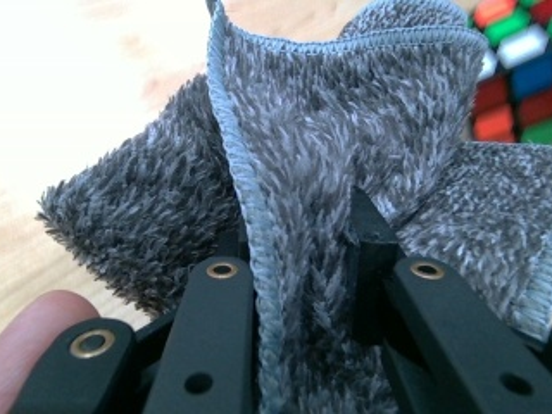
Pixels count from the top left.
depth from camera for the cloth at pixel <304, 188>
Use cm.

9.4 centimetres

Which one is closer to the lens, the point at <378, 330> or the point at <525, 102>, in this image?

The point at <378, 330>

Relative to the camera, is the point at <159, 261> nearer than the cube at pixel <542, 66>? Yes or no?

Yes

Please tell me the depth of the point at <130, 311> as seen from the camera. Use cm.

15.9 centimetres

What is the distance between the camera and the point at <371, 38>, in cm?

13.9 centimetres

